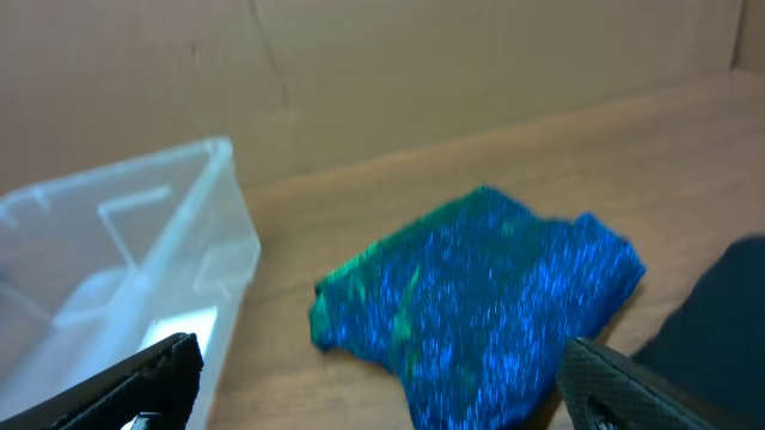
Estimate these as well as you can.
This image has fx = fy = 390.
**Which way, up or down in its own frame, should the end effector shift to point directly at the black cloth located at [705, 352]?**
Go down.

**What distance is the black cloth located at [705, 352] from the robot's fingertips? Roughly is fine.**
Close to 27 cm.

